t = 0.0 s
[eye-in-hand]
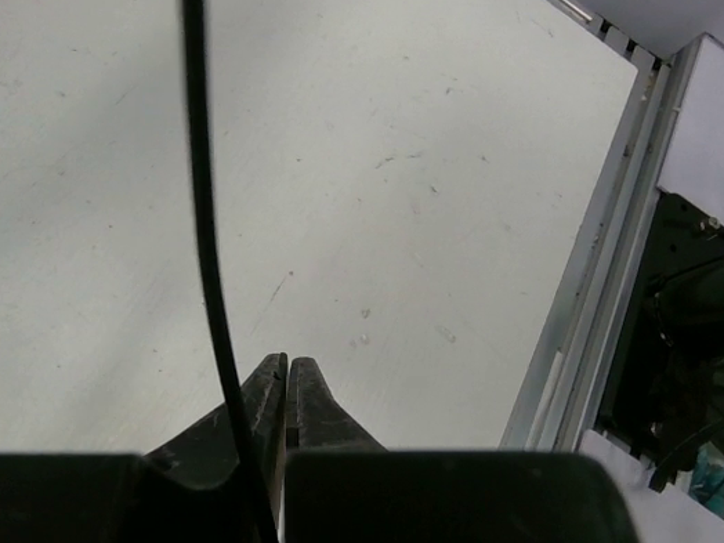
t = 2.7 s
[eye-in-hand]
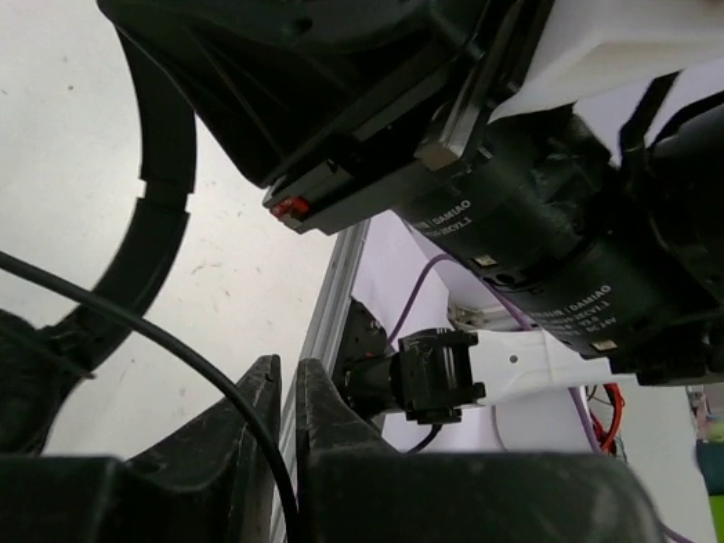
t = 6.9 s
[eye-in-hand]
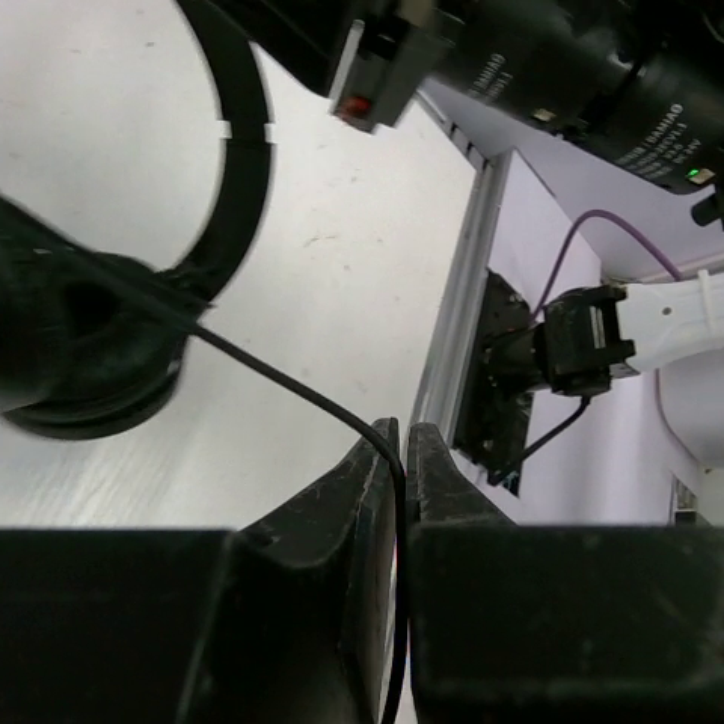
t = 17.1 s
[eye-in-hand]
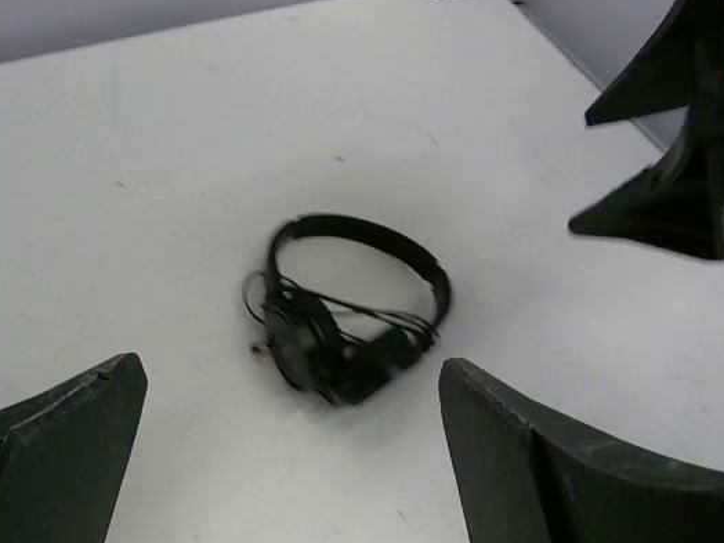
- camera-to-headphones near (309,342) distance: 36.8 cm
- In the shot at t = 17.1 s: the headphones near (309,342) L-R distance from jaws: 0.4 cm to the right
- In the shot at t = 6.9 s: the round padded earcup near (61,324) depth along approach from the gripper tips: 3.2 cm
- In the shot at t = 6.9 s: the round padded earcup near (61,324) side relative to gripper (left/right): left
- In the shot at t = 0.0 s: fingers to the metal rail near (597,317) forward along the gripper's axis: 14.7 cm
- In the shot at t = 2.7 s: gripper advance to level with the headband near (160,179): 8.8 cm
